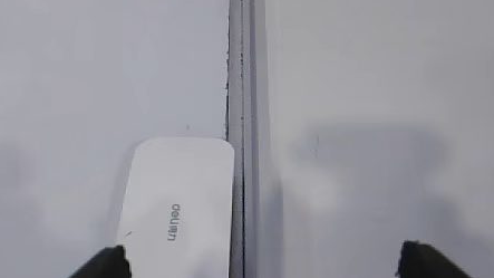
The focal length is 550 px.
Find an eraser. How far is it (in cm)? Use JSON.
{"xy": [178, 241], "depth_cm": 28.7}
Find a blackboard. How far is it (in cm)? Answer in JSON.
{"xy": [44, 51], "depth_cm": 42.2}
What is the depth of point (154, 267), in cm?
27.9
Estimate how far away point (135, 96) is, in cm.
39.4
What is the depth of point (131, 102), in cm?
39.1
